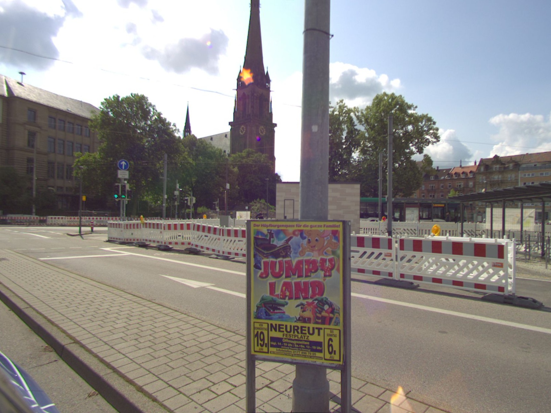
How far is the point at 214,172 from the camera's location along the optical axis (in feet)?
233

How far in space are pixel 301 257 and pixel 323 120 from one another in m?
9.88

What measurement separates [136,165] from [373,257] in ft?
177

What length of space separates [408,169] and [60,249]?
47172 mm

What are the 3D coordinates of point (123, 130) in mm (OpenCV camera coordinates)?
(-23297, -11302, 53968)

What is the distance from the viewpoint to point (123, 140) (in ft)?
174

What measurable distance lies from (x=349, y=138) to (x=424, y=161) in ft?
42.1

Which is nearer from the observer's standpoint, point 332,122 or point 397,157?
point 332,122

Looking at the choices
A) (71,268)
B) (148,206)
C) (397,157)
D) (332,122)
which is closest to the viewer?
(332,122)

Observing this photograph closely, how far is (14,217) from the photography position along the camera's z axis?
46617 millimetres

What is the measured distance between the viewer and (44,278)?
7018mm

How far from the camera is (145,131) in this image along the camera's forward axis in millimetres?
55366

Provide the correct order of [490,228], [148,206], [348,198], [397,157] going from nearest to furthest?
[348,198] → [490,228] → [397,157] → [148,206]

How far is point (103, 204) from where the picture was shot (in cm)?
7116

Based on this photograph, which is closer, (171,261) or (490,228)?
(171,261)

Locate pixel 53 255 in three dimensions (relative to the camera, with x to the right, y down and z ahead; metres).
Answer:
(-7.69, 1.68, 12.37)

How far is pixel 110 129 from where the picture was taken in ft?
175

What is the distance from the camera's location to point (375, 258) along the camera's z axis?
13.3 meters

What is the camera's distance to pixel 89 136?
7133 centimetres

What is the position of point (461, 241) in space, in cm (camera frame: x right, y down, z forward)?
(364, 67, 657)

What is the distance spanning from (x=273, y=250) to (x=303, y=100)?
13105 mm

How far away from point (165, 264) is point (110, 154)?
52.6 m

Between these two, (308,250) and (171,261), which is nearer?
(171,261)
